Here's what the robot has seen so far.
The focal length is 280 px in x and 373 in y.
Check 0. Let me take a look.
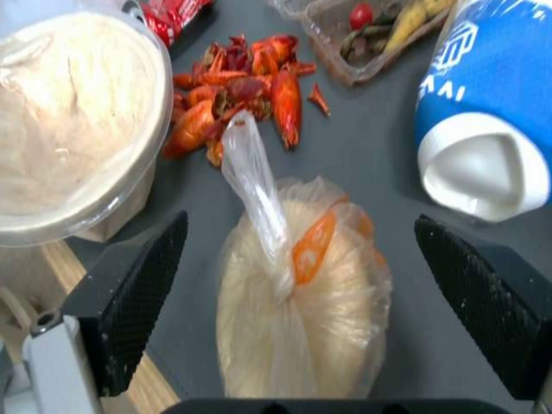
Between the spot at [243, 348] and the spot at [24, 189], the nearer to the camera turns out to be the spot at [243, 348].
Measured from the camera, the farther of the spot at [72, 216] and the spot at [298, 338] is the spot at [72, 216].
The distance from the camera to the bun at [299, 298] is 3.8 inches.
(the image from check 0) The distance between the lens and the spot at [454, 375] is 5.6 inches.
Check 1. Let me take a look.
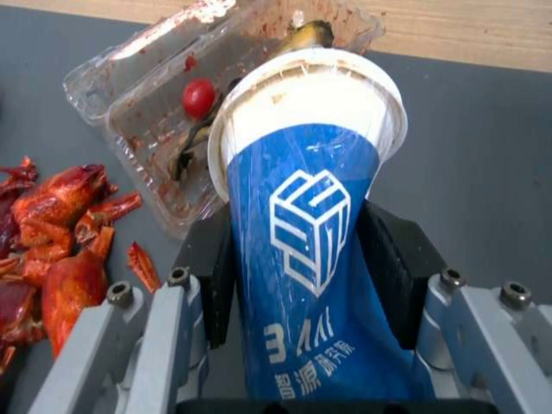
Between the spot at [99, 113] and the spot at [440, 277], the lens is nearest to the spot at [440, 277].
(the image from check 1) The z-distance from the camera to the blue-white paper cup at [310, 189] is 3.7 inches.
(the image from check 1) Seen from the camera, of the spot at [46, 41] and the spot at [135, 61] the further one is the spot at [46, 41].
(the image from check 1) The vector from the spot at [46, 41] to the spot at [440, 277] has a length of 15.6 inches.
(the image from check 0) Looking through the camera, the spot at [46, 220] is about 5.4 inches away.
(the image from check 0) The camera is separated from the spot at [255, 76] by 10.1 inches.
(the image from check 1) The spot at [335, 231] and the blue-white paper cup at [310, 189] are 0.5 inches apart.
